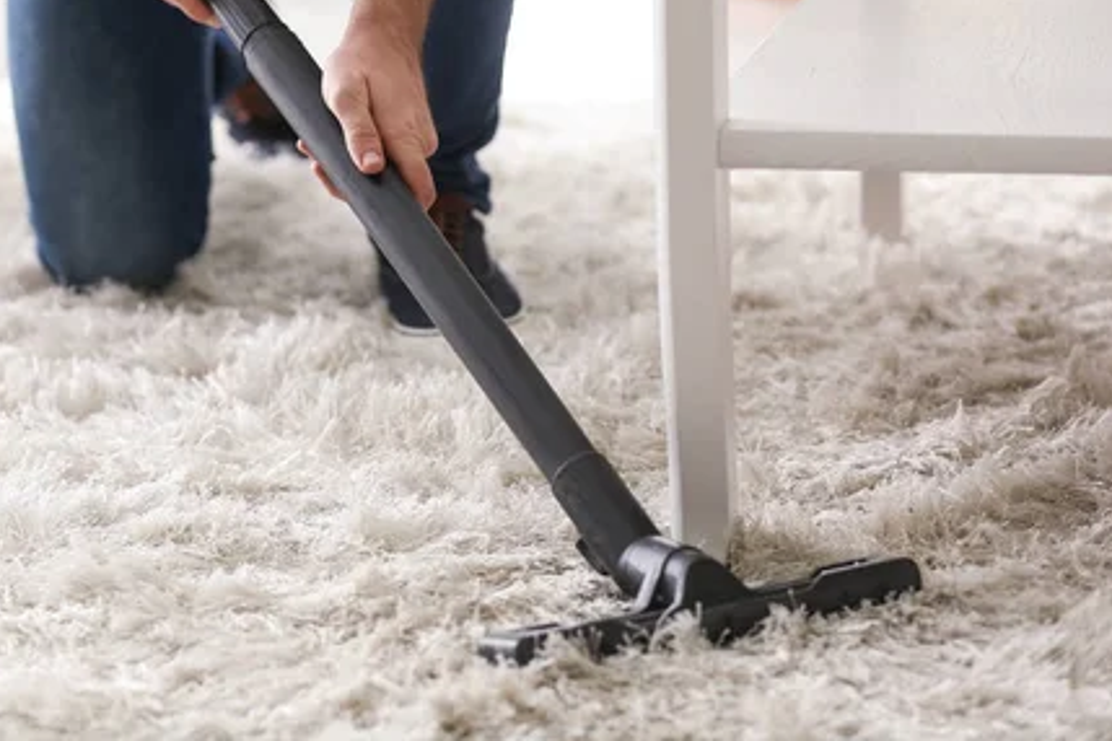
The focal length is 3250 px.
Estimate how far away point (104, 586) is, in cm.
205.2
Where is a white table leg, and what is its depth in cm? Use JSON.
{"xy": [695, 172], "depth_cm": 200.5}
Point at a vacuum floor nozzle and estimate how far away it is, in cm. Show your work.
Position in the image: (711, 610)
Endpoints: (478, 651), (918, 573)
Size in the image = sqrt((918 - 478)**2 + (651 - 573)**2) = 447 px
True size ~ 26.7 cm
Distance from the camera = focal length * true size / size in the image = 3250 * 26.7 / 447 = 194.1 cm
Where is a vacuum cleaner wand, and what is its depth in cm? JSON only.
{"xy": [506, 358], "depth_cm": 199.4}
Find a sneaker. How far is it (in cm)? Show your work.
Position in the image: (470, 255)
Endpoints: (392, 319), (486, 242)
Size in the image = sqrt((486 - 392)**2 + (319 - 242)**2) = 122 px
True size ~ 9.7 cm
Distance from the camera = focal length * true size / size in the image = 3250 * 9.7 / 122 = 258.4 cm
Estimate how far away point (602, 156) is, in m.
3.049
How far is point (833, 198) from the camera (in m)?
2.846
